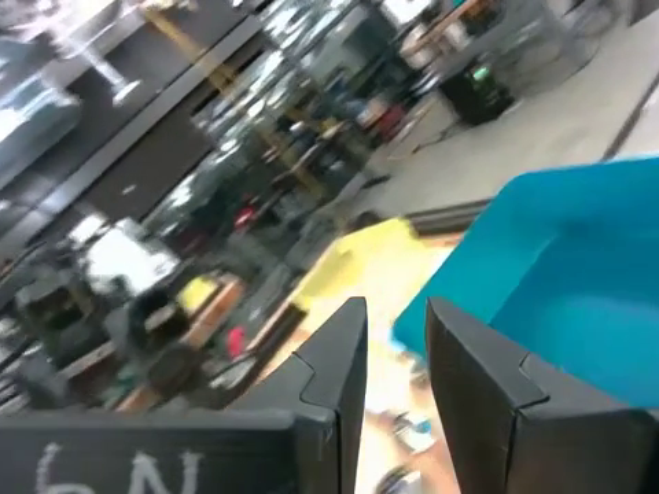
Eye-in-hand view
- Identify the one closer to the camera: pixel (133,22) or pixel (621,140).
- Closer: pixel (621,140)
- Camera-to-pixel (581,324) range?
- 0.28 m or so.
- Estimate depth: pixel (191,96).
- Estimated at 3.60 m.
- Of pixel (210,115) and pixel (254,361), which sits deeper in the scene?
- The farther one is pixel (210,115).
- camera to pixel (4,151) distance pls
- Its depth is about 3.33 m.
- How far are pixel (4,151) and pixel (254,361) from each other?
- It comes to 3.51 m.
